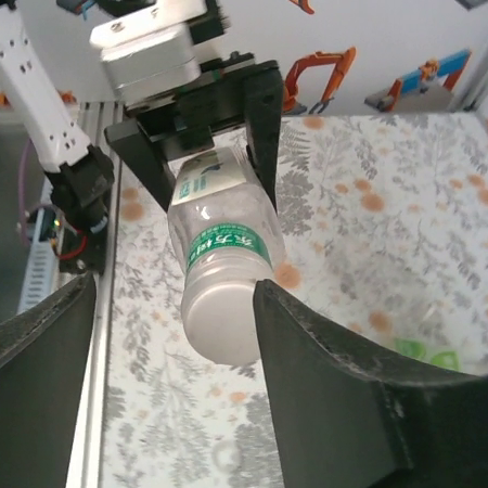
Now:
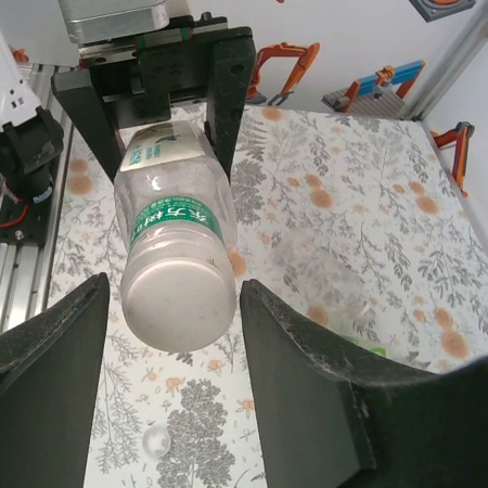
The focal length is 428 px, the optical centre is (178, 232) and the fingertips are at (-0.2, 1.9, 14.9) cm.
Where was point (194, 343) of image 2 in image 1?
[249, 357]
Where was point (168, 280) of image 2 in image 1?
[222, 302]
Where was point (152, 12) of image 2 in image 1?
[185, 68]
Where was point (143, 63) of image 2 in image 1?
[183, 105]
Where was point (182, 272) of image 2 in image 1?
[234, 294]
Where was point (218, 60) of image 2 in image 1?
[249, 94]
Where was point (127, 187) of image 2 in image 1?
[179, 218]
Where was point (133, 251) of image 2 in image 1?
[190, 277]
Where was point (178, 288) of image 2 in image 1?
[232, 308]
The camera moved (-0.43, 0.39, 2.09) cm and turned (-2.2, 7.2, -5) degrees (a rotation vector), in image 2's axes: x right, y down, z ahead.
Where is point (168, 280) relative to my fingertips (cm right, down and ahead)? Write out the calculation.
Match in image 1: (222, 302)
Lens distortion: small
Without the rotation = (222, 302) rotated by (2.2, -7.2, 5) degrees = (163, 286)
Shift in y = 286 - 280 = 6 px, too small to triangulate
Depth: about 14.0 cm
Right of the camera = (x - centre x) * depth / focal length = (168 - 178) * 14.0 / 428 = -0.3 cm
Down from the camera = (y - centre y) * depth / focal length = (280 - 232) * 14.0 / 428 = 1.6 cm
Offset = (right, down, depth) - fingertips = (-0.3, 1.6, 14.0) - (-0.2, 1.9, 14.9) = (-0.1, -0.3, -0.9) cm
Between the fingers? yes
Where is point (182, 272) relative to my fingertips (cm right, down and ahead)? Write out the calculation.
Match in image 1: (234, 294)
Lens distortion: small
Without the rotation = (234, 294) rotated by (2.2, -7.2, 5) degrees = (175, 279)
Shift in x = 175 - 182 = -7 px, too small to triangulate
Depth: about 14.0 cm
Right of the camera = (x - centre x) * depth / focal length = (182 - 178) * 14.0 / 428 = 0.1 cm
Down from the camera = (y - centre y) * depth / focal length = (272 - 232) * 14.0 / 428 = 1.3 cm
Offset = (right, down, depth) - fingertips = (0.1, 1.3, 14.0) - (-0.2, 1.9, 14.9) = (0.3, -0.6, -0.9) cm
Between the fingers? maybe
